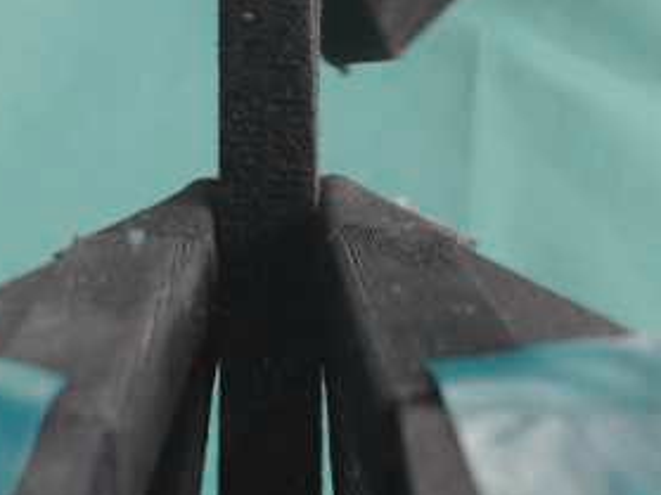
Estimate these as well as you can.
Q: What's the camera's distance to point (479, 446)?
A: 8.0 cm
Q: Not the pixel distance, the real one: how far is point (612, 62) from point (150, 150)?
A: 21.9 cm
Q: Depth ordering question: point (612, 62) in front of point (403, 271) relative to the camera?
A: no
Q: Now determine: point (562, 150) or point (150, 150), which is farther from the camera?
A: point (562, 150)
Q: In this picture, how far from the camera is point (617, 294)?
A: 52.9 cm
Q: Under 27 cm from the camera, point (434, 60)?
A: no
